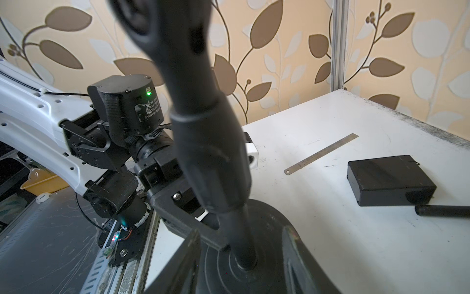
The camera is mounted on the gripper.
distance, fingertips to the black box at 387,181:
312 mm
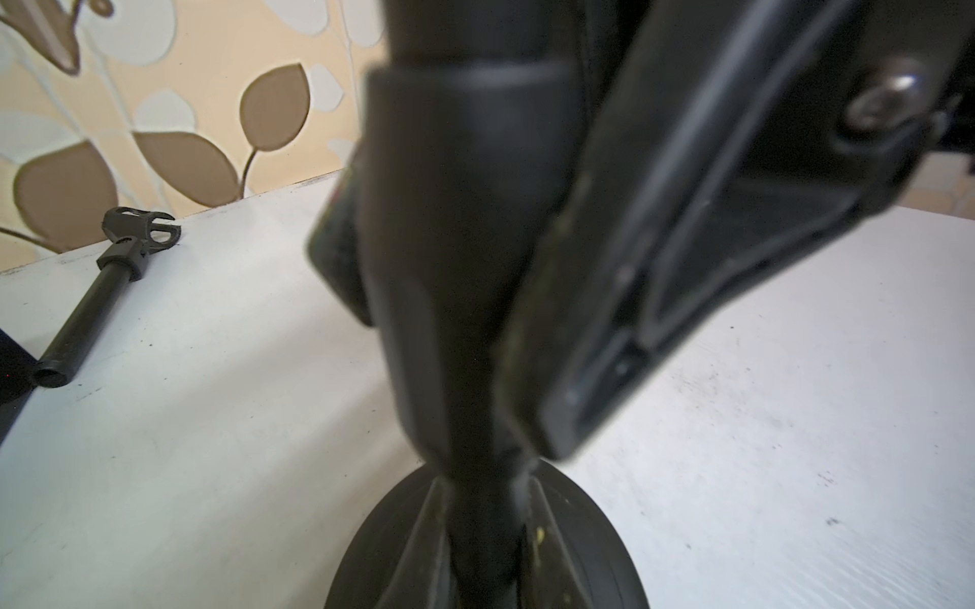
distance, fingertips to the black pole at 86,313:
309 mm
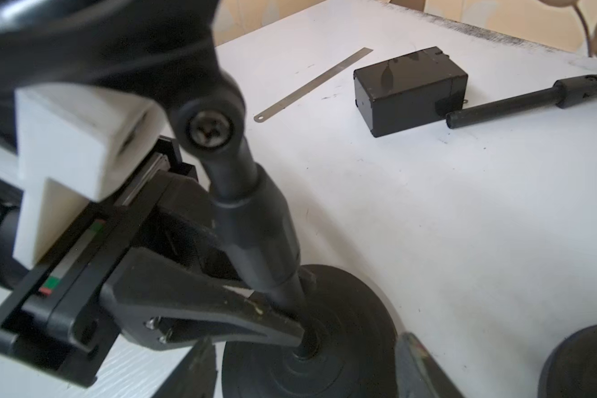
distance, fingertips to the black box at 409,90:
275 mm
